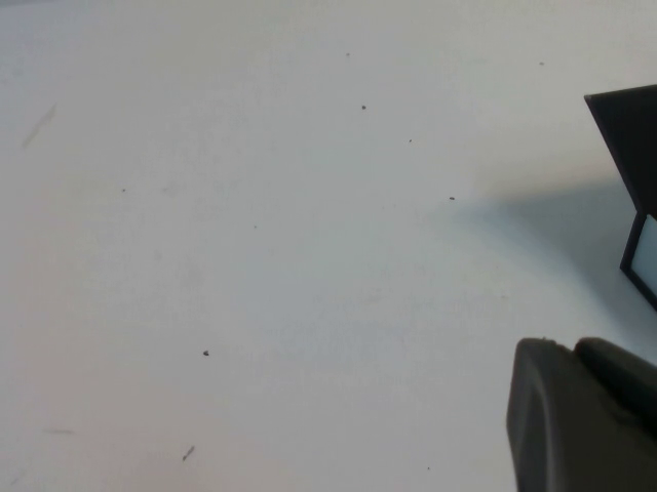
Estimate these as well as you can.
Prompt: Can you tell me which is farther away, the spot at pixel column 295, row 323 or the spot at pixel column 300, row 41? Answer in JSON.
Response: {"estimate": "spot at pixel column 300, row 41"}

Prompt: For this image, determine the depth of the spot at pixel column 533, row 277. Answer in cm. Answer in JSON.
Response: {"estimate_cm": 28.6}

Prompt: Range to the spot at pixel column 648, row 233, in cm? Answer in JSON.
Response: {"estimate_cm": 25.0}

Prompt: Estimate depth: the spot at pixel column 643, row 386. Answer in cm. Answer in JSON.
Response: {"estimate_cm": 9.0}

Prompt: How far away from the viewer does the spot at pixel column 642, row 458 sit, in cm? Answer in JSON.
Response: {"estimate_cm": 6.9}

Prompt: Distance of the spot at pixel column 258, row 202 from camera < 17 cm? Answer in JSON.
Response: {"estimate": false}

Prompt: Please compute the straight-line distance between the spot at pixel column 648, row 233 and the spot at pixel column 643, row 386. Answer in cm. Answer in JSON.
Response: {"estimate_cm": 18.3}

